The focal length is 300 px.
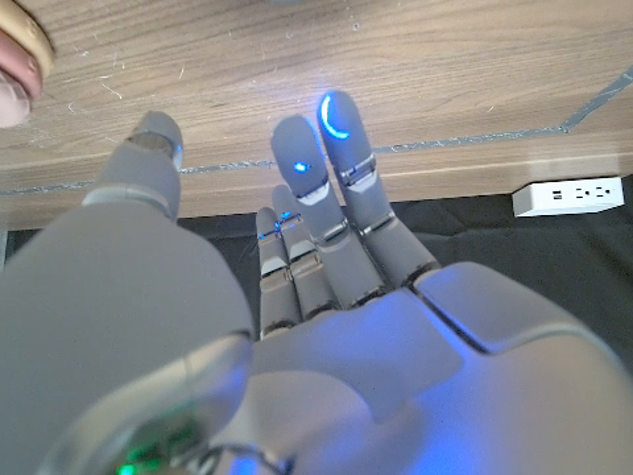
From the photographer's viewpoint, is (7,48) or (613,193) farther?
(613,193)

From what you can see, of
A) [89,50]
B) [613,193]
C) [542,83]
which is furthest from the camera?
[613,193]

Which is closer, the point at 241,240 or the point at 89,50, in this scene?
the point at 89,50

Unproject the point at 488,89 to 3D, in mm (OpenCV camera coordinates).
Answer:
(151, -119, 261)

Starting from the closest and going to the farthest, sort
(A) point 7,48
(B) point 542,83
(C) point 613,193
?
(A) point 7,48
(B) point 542,83
(C) point 613,193

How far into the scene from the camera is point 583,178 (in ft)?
1.625

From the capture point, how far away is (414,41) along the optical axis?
208mm

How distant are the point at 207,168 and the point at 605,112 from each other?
461 mm

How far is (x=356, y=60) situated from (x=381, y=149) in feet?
0.519

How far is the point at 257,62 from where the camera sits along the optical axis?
0.224m

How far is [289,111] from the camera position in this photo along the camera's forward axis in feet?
0.936

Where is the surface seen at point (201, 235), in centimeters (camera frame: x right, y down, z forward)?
(-27.0, -0.4, 69.0)

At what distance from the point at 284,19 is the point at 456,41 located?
12.0 centimetres

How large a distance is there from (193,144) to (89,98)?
0.336 feet

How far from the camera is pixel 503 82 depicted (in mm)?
253

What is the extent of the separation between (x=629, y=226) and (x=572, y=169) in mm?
179

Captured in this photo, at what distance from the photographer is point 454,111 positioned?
11.54 inches

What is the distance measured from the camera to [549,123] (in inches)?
12.63

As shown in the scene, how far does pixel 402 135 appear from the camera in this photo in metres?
0.339

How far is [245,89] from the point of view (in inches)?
9.93

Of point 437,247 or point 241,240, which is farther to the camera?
point 241,240

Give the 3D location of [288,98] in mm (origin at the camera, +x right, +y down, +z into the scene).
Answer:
(-25, -114, 267)

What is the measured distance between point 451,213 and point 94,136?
1.920 feet
